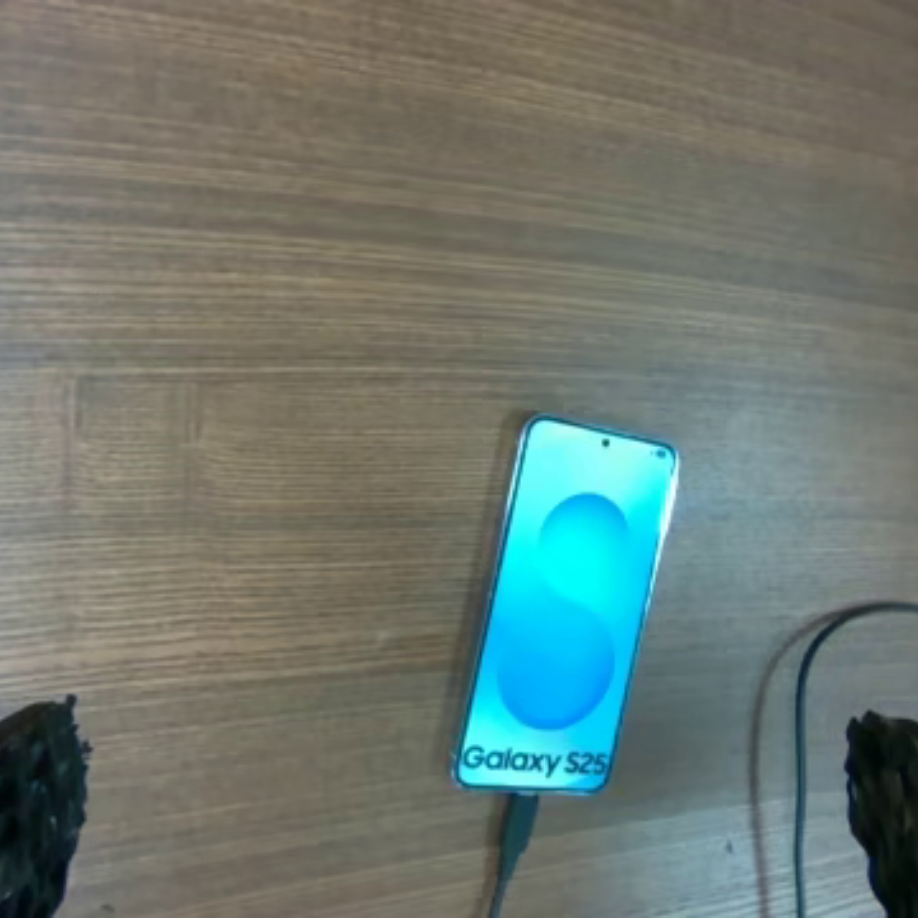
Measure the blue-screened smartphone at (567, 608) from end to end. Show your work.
Physical size ≈ 14.5 cm
Endpoints: (529, 789), (605, 430)
Apparent size = √((605 - 529)² + (789 - 430)²) = 367 px
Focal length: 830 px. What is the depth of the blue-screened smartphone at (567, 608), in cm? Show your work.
Depth = focal length × physical size / apparent size = 830 × 14.5 / 367 = 32.8 cm
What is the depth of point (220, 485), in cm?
27.9
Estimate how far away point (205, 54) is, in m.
0.265
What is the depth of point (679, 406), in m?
0.347
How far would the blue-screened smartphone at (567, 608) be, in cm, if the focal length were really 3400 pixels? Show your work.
Depth = focal length × physical size / apparent size = 3400 × 14.5 / 367 = 134.3 cm
